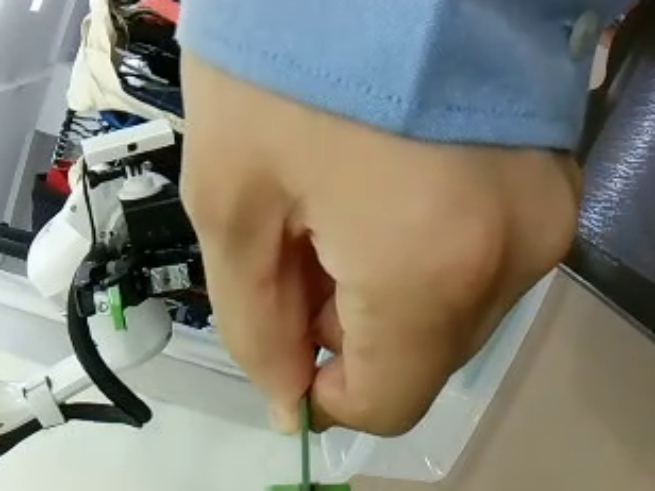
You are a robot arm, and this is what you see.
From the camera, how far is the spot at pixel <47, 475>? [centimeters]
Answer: 178.2 centimeters.
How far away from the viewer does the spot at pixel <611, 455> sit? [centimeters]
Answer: 44.8 centimeters.
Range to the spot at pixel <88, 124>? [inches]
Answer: 75.6 inches.
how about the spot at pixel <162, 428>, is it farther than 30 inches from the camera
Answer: Yes.
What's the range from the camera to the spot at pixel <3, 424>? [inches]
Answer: 29.5 inches.
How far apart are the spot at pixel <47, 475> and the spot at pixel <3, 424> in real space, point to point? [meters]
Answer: 1.159 meters.
